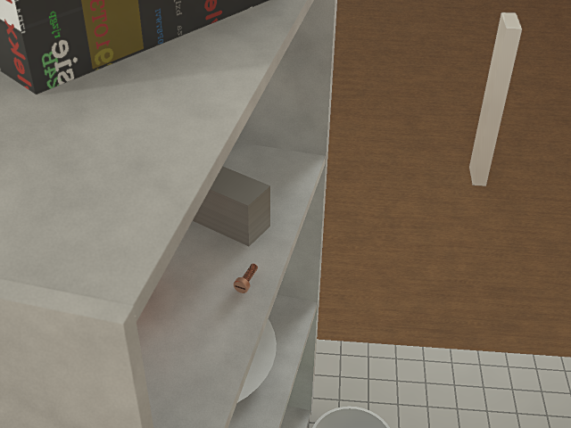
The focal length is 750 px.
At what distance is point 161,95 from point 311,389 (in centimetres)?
56.4

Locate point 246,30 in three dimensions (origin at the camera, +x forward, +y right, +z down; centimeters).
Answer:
(43.1, -2.2, -10.6)

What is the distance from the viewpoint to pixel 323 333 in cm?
218.5

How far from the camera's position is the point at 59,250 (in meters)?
0.28

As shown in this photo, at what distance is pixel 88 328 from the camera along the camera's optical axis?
26.0 cm

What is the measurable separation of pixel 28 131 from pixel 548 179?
2.68 m

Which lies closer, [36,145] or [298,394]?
[36,145]

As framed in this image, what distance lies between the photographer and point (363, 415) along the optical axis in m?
0.81

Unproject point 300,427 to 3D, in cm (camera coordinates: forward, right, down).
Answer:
(87.1, 1.7, 24.9)

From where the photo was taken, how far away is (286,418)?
0.88 meters

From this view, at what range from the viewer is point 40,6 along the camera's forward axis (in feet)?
1.15

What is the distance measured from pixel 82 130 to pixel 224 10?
5.34 inches

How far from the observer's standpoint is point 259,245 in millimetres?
564

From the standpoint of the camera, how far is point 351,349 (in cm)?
97.5

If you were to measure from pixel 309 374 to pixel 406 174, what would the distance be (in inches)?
79.95

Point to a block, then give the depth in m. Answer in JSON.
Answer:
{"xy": [236, 207], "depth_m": 0.546}

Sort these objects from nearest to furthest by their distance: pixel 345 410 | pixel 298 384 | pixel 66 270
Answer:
pixel 66 270, pixel 345 410, pixel 298 384

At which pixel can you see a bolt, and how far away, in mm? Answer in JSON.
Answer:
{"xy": [244, 281], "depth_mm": 518}

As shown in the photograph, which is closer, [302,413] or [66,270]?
[66,270]
